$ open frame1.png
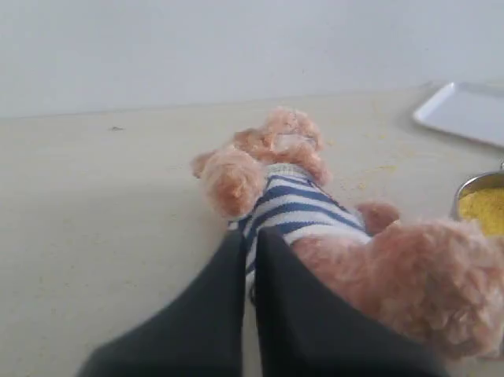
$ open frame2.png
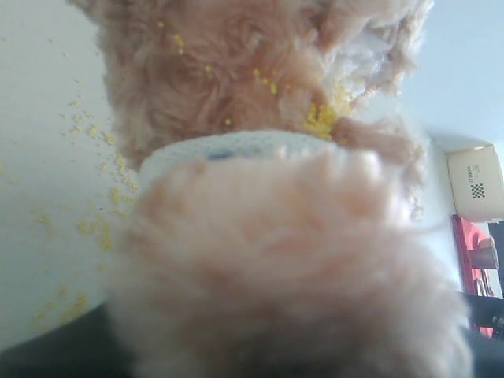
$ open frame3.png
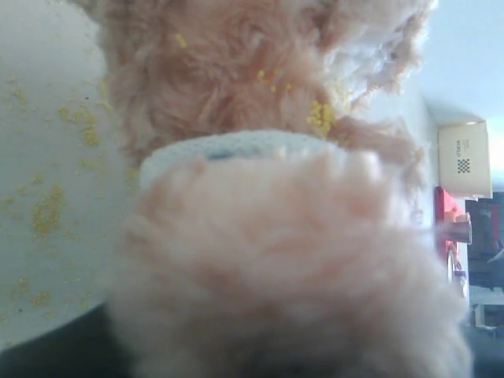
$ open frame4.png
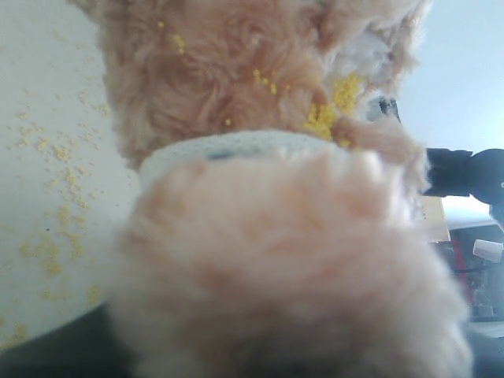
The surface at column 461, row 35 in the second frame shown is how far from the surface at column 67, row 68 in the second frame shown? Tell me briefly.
roughly 69.8 cm
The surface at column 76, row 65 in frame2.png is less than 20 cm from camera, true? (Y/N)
N
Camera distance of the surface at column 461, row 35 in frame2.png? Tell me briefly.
70.5 cm or so.
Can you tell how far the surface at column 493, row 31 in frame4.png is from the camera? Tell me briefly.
The camera is 68.8 cm from the surface at column 493, row 31 in frame4.png.
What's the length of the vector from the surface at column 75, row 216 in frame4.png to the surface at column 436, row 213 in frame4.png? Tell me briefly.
Roughly 128.1 cm in a straight line.
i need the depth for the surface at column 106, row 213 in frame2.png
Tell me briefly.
24.9 cm.
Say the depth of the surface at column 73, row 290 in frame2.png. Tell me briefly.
Roughly 22.1 cm.
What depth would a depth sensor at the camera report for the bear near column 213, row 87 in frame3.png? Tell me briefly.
About 9.5 cm.
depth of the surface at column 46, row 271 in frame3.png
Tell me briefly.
Approximately 19.3 cm.
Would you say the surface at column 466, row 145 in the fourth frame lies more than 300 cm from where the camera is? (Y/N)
N
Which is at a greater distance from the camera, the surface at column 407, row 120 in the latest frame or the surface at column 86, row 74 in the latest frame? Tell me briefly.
The surface at column 407, row 120 in the latest frame lies farther out.
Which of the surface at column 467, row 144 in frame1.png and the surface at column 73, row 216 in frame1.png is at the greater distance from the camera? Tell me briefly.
The surface at column 467, row 144 in frame1.png is the more distant one.
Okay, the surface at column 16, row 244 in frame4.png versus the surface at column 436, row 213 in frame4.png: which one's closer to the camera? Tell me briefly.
Should be the surface at column 16, row 244 in frame4.png.
